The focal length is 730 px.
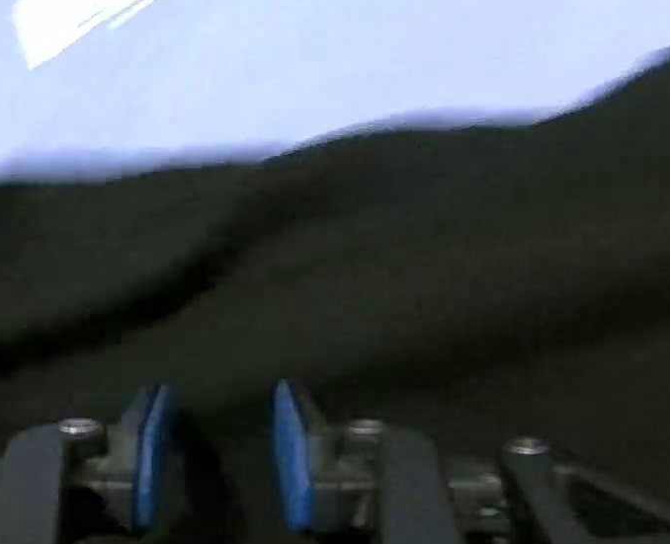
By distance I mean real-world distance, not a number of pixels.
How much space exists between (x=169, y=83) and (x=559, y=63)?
15.2 cm

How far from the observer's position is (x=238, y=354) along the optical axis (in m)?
0.16

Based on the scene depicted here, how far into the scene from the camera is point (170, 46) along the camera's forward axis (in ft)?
0.98

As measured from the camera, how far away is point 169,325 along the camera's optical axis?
0.17 meters

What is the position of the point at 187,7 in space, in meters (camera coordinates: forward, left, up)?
(0.311, 0.064, 0.118)

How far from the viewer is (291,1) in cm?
28.8

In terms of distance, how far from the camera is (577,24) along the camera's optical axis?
0.22m

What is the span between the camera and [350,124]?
9.16 inches

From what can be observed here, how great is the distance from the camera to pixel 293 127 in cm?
24.2

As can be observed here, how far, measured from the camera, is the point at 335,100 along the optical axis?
0.24m

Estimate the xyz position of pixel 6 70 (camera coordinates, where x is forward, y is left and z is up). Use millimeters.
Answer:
(338, 164, 101)

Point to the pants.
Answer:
(529, 278)

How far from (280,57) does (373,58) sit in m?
0.04
